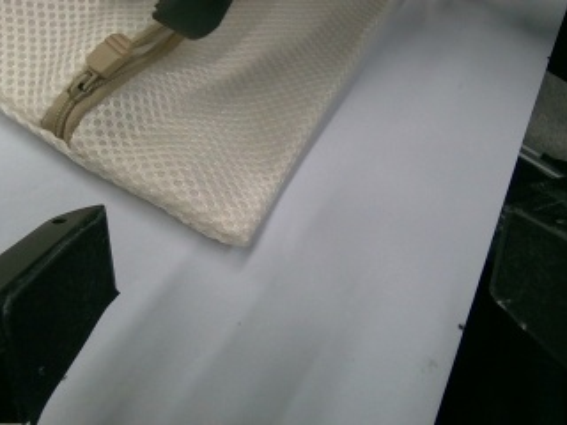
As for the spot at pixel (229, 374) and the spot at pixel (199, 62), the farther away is the spot at pixel (199, 62).
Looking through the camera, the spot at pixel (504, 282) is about 8.7 cm away.
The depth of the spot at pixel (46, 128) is 13.6 cm.
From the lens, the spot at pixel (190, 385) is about 11.7 cm away.
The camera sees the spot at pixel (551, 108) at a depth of 125.8 cm.
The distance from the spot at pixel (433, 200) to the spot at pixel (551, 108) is 137.6 cm.
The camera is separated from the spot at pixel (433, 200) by 17.3 cm.
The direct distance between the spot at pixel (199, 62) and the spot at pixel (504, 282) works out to 14.4 cm.
